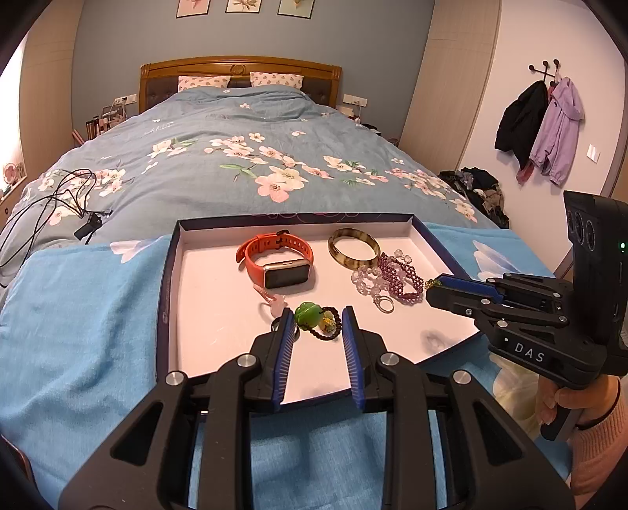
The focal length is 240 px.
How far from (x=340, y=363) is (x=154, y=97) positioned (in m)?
2.309

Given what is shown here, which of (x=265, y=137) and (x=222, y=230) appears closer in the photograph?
(x=222, y=230)

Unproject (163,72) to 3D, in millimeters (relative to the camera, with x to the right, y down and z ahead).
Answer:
(-1277, -1505, 1278)

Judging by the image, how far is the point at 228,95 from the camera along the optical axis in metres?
1.389

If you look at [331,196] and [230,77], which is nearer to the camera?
[331,196]

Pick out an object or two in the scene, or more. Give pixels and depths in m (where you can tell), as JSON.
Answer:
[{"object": "round green stone", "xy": [308, 314], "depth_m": 0.122}, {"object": "mottled brown bangle", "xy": [353, 247]}, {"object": "small silver ring", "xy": [386, 304]}, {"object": "clear crystal bead bracelet", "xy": [367, 281]}, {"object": "purple bead bracelet", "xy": [404, 281]}, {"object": "light blue blanket", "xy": [79, 314]}]

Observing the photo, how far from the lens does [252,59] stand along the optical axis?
4.850ft

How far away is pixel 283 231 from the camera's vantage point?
0.250m

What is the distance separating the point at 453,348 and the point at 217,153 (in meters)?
0.592

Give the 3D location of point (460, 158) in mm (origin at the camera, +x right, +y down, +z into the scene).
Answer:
(1215, -800, 1669)

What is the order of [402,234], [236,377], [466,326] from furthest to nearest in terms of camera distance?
[402,234] → [466,326] → [236,377]

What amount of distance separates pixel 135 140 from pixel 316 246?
92.9cm

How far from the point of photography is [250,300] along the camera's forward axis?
200 mm

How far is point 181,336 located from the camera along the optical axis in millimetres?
160

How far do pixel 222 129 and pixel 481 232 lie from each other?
0.828 m

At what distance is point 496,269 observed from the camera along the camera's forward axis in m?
0.312

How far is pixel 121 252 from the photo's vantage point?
203 mm

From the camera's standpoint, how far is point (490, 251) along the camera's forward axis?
0.350 metres
